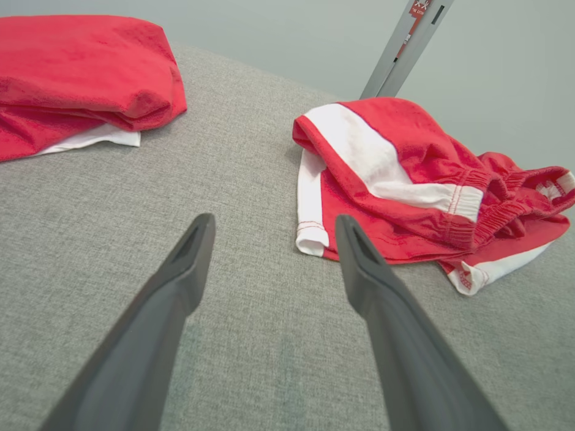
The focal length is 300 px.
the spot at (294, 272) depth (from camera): 17.8cm
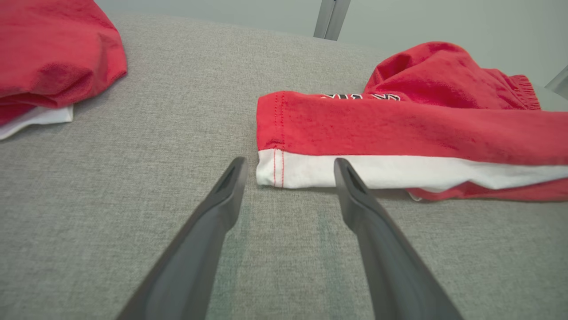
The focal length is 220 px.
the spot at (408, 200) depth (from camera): 15.0cm
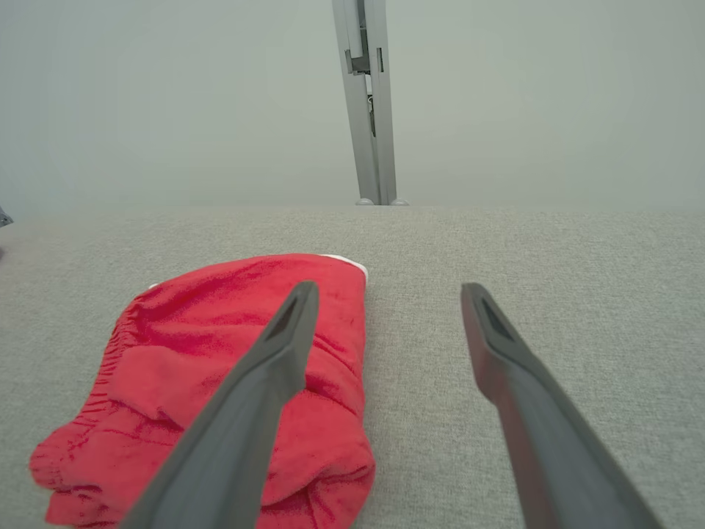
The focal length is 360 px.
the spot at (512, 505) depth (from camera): 15.1cm
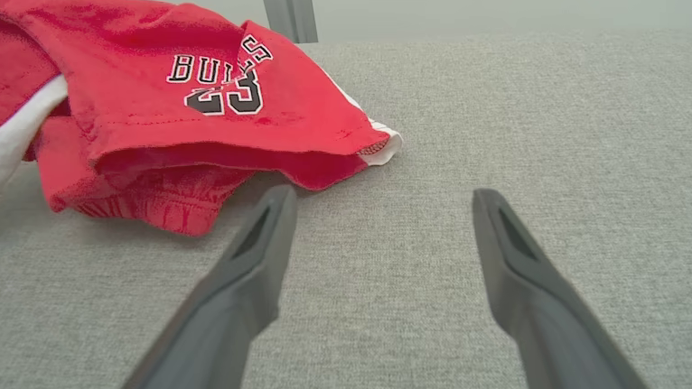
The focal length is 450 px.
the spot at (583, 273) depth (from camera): 19.1cm
